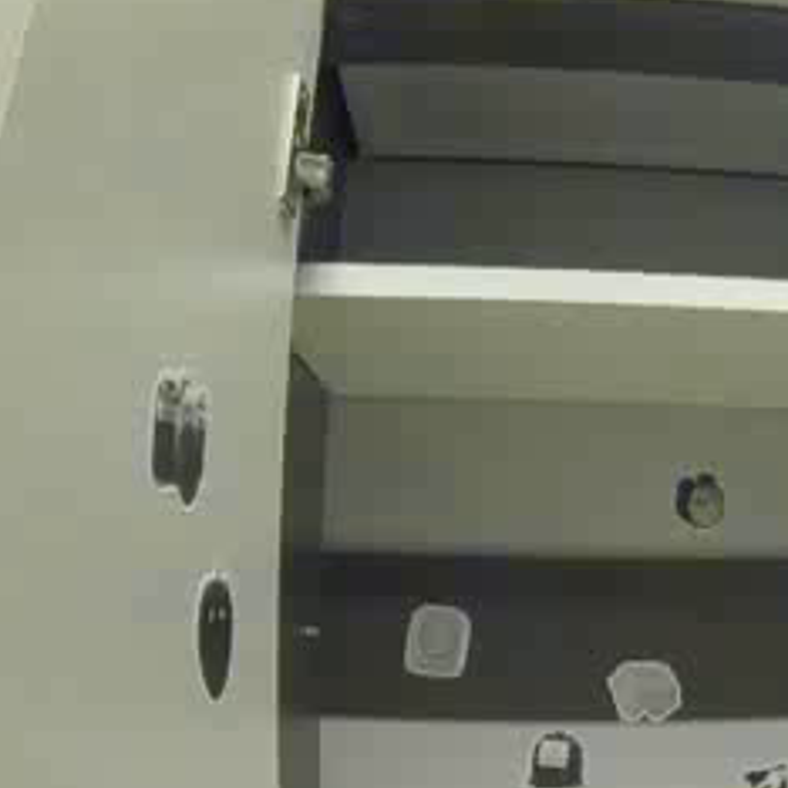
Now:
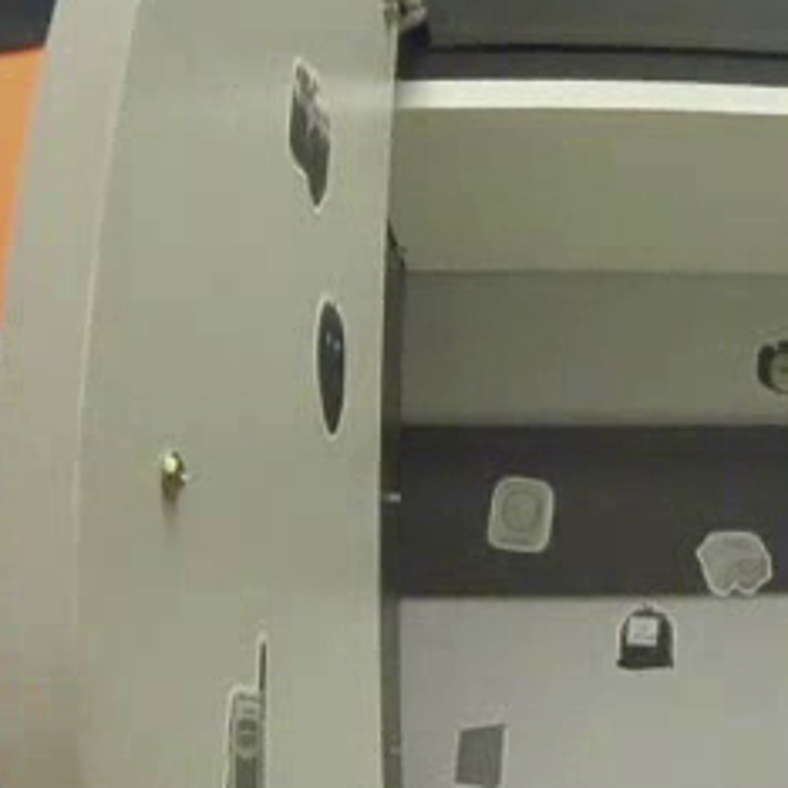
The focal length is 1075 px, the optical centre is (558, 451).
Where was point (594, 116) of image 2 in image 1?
[501, 305]
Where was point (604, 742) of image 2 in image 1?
out of view
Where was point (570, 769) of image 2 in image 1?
out of view
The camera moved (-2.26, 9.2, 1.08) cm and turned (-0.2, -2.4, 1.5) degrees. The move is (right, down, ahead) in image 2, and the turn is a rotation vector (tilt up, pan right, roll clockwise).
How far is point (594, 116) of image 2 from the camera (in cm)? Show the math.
Match in image 1: (501, 305)
Lens distortion: too large to triangulate
Depth by eye ≈ 44.3 cm
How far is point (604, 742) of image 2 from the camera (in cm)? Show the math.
Match in image 1: out of view, so can't triangulate
Depth by eye ≈ 66.7 cm
